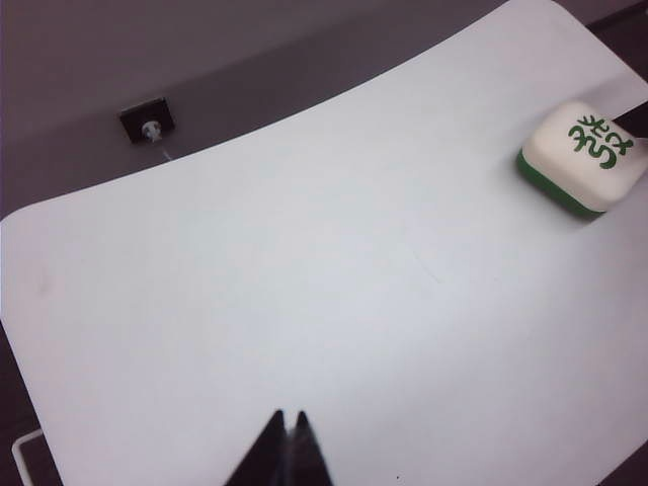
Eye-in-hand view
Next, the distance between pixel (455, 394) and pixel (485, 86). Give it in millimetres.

349 mm.

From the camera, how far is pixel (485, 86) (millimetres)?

531 mm.

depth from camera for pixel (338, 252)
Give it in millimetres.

430 mm.

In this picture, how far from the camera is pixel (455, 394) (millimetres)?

382 mm.

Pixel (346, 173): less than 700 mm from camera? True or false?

True.

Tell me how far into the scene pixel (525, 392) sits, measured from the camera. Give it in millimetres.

387 mm.

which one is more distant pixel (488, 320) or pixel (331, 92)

Pixel (331, 92).

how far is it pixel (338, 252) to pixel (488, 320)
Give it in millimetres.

148 mm.

